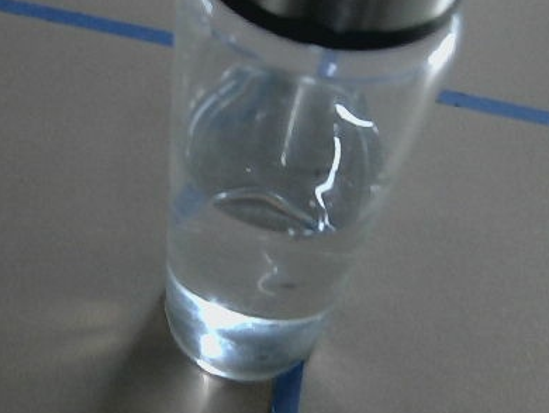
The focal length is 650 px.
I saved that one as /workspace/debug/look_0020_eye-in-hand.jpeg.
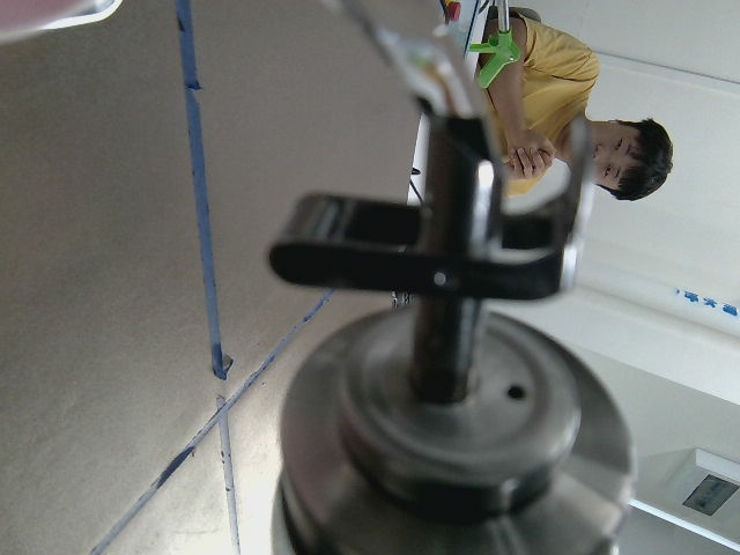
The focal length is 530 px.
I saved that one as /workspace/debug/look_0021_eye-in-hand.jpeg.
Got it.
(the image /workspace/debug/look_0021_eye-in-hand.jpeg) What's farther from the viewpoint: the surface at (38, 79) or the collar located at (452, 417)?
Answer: the surface at (38, 79)
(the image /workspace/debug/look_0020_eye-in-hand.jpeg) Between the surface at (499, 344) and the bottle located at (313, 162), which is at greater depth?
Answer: the surface at (499, 344)
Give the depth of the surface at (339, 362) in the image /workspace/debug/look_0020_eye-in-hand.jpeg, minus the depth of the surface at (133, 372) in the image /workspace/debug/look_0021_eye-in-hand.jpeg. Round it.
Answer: -8 cm
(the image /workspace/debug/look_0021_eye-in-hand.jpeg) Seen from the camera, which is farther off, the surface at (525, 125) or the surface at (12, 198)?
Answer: the surface at (525, 125)
